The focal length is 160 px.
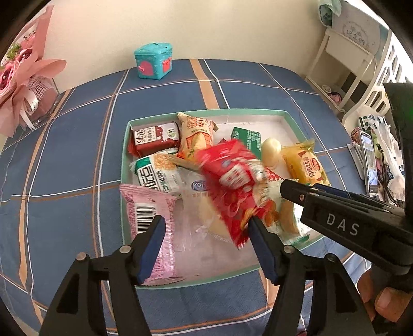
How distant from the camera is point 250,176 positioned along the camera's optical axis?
0.114 m

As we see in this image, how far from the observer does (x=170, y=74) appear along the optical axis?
336 mm

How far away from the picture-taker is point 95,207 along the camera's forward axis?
0.590 feet

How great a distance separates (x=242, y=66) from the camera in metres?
0.393

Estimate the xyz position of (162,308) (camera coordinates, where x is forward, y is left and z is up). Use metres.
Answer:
(0.133, 0.051, -0.153)

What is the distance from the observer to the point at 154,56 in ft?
0.862

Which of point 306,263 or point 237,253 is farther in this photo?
point 237,253

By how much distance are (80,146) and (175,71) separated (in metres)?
0.298

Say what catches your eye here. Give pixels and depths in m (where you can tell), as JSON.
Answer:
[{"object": "pale-green shallow cardboard box", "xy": [124, 165], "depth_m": 0.183}, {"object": "pink barcode wrapper", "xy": [152, 220]}, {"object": "blue plaid tabletop", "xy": [77, 144], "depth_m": 0.221}, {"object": "red crinkly snack packet", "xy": [232, 181], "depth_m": 0.114}]

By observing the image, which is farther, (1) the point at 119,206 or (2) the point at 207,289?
(1) the point at 119,206

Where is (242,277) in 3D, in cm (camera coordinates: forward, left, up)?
(15.9, -4.5, -12.1)

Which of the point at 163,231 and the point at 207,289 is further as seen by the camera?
the point at 207,289

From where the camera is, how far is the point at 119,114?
25.7 centimetres

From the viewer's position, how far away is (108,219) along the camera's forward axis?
176mm

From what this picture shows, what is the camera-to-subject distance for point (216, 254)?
17.1 centimetres

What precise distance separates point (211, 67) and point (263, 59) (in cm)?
22.9

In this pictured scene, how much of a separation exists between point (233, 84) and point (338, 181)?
0.321 metres

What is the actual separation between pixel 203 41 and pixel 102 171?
1.471ft
